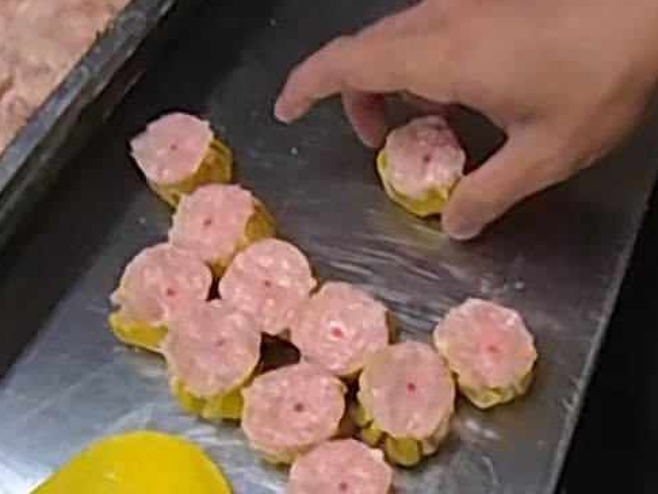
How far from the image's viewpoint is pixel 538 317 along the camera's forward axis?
0.430 m

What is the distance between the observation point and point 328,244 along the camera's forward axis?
0.457 meters

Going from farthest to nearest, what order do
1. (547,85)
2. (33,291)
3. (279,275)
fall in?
1. (33,291)
2. (279,275)
3. (547,85)

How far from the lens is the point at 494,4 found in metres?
0.381

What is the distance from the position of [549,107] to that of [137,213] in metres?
0.201

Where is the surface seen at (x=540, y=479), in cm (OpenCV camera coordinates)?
(8.2, 9.0, 39.4)

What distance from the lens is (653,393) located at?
20.82 inches

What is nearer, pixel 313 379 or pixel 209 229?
pixel 313 379

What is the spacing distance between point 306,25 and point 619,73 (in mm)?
207

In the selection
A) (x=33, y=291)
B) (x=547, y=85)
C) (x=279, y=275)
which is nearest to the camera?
(x=547, y=85)

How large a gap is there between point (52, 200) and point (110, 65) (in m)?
0.075

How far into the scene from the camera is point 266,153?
483 mm

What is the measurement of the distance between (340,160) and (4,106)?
149 millimetres

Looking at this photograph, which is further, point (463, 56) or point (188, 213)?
point (188, 213)

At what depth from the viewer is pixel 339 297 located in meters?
0.406

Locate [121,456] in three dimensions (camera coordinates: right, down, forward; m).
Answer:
(-0.077, 0.078, 0.397)

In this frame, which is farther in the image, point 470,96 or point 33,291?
point 33,291

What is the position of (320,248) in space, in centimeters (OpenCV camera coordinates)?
(-0.4, 0.0, 45.6)

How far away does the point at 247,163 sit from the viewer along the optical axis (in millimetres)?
483

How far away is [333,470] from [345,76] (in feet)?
0.488

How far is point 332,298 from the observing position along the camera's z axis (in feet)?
1.332

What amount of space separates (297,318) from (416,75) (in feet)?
0.350

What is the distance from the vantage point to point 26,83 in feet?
1.490
